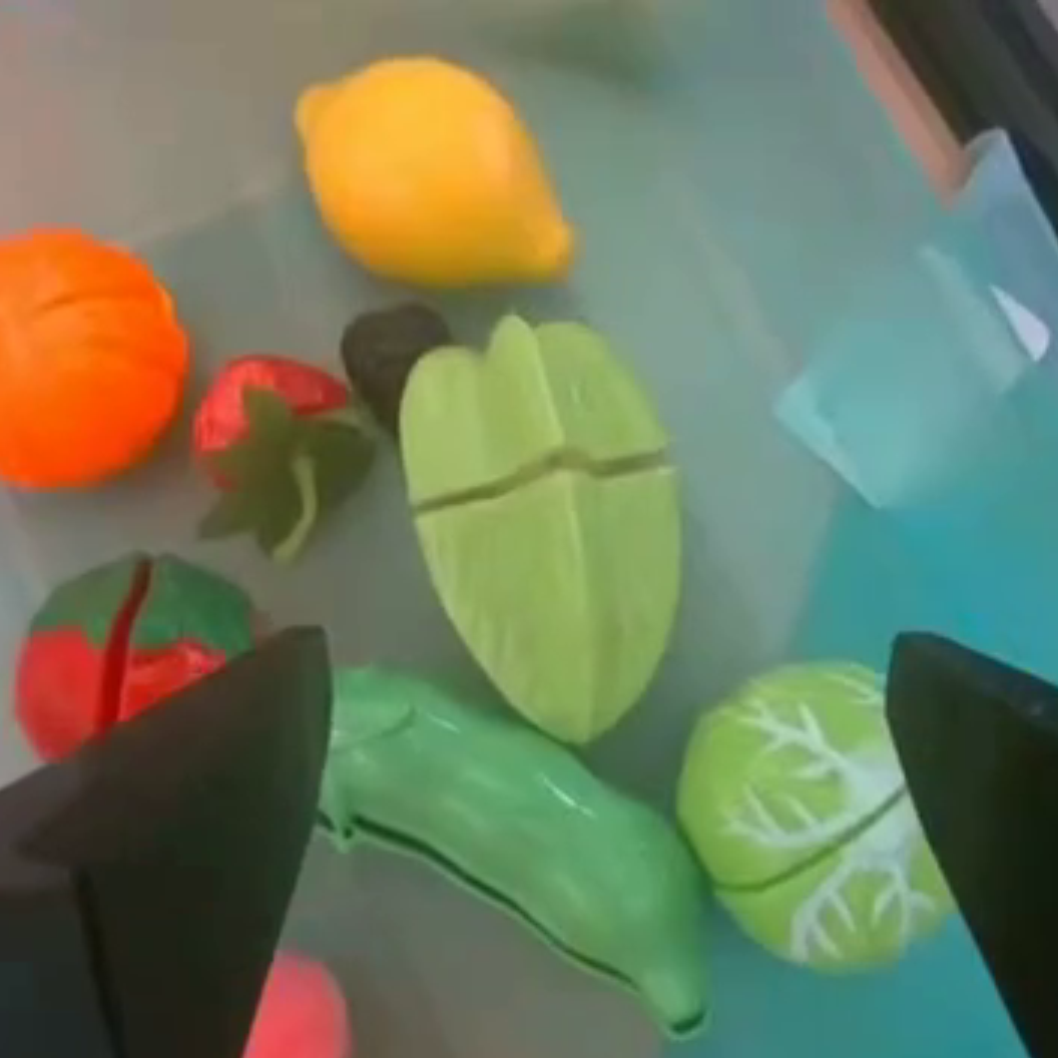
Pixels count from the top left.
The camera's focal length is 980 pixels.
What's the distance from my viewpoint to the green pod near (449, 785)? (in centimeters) 17.6 cm from the camera.
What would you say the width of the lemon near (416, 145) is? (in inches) It measures about 1.8 in.
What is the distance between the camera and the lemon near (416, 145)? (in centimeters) Close to 18.8 cm.
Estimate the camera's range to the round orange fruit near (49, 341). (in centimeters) Around 18.2 cm.
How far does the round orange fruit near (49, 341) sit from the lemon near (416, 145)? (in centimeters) About 7.9 cm apart.
